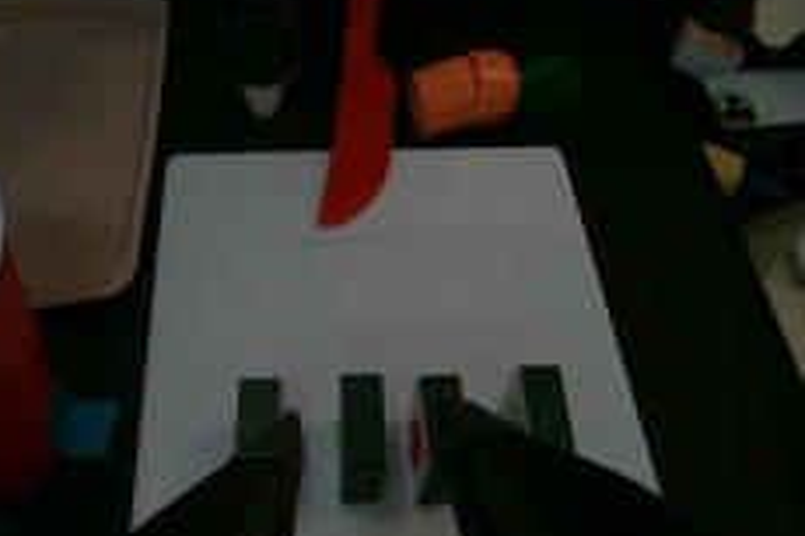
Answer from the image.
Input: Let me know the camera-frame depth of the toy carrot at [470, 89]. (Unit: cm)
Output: 33.6 centimetres
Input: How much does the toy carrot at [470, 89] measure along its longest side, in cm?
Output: 11.7 centimetres
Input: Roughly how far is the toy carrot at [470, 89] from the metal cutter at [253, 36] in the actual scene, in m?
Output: 0.154 metres
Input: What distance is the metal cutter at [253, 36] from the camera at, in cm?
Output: 37.6 centimetres
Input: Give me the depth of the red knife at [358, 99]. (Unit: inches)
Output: 13.9 inches
